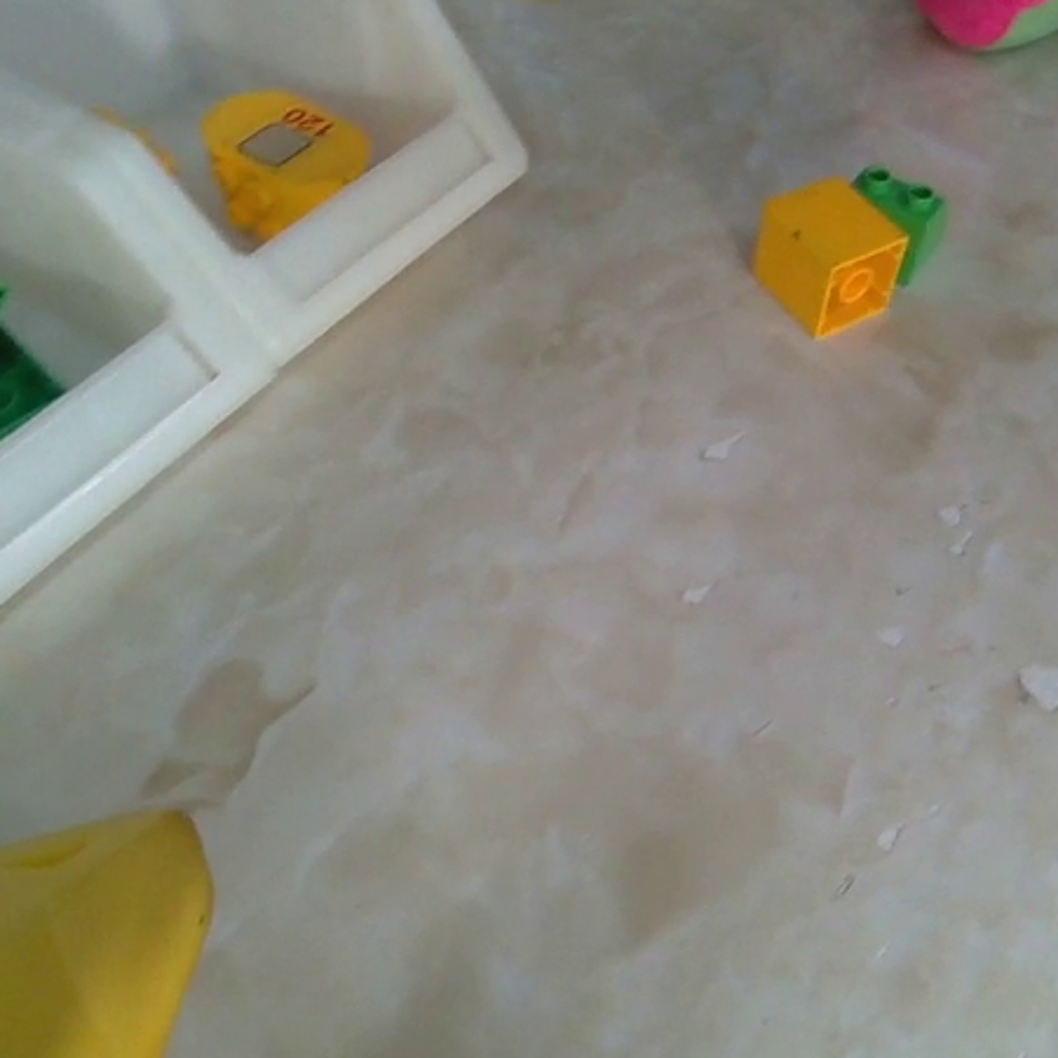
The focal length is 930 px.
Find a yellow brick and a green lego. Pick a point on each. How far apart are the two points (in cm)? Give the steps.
Yellow brick: pixel (829, 254), depth ≈ 29.4 cm
Green lego: pixel (909, 205), depth ≈ 31.1 cm
Gap across the image ≈ 3.7 cm
Depth gap = 31.1 - 29.4 = 1.7 cm
Straight-line distance = √(gap across the image² + depth gap²) = √(3.7² + 1.7²) = 4.1 cm
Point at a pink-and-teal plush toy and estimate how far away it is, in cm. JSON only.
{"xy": [986, 5], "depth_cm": 38.8}
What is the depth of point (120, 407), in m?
0.238
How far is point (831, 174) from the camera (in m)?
0.369
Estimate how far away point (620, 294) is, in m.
0.326
